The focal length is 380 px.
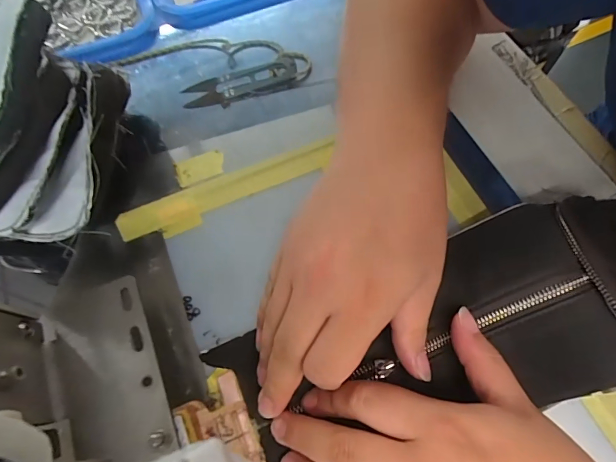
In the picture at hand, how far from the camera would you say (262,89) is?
1.115ft

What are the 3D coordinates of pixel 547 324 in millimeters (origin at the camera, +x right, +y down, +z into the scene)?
(145, 56, 230)

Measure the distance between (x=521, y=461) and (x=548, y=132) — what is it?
0.272 meters

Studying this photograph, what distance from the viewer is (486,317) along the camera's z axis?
246 millimetres

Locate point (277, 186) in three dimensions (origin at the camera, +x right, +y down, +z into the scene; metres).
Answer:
(-0.024, -0.035, 0.298)

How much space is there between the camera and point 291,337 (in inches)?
7.80

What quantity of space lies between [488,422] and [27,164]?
0.288 m

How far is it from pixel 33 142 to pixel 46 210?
0.135ft

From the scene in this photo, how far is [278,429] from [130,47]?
37.0cm

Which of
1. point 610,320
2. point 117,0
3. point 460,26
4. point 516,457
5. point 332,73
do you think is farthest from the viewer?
point 117,0

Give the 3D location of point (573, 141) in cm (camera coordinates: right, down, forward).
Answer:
(22.7, -7.7, 32.5)

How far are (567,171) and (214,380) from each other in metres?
0.319

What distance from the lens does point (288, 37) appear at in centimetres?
36.1

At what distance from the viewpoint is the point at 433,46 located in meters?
0.248

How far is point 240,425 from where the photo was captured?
0.684ft

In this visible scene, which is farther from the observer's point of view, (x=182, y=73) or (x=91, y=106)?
(x=182, y=73)

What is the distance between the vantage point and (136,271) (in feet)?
0.888

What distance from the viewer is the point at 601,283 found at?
0.741ft

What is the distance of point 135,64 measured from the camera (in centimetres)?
36.1

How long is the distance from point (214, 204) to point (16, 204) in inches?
4.79

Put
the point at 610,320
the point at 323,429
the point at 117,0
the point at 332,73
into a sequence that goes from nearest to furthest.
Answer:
1. the point at 323,429
2. the point at 610,320
3. the point at 332,73
4. the point at 117,0

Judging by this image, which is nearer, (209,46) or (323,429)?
(323,429)

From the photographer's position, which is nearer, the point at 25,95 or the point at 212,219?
the point at 25,95
